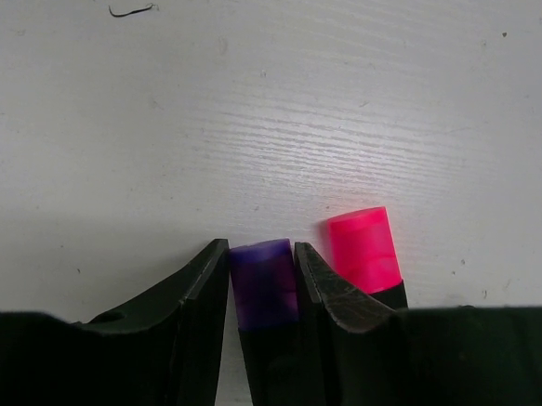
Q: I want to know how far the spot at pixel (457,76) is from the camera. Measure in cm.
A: about 16.8 centimetres
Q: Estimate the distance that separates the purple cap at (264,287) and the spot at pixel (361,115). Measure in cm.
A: about 8.6 centimetres
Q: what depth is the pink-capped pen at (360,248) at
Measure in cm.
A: about 14.3 centimetres
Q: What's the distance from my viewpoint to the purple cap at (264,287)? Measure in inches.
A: about 5.4 inches
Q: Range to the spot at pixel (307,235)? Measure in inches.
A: about 6.2 inches
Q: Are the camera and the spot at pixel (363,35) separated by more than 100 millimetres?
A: yes
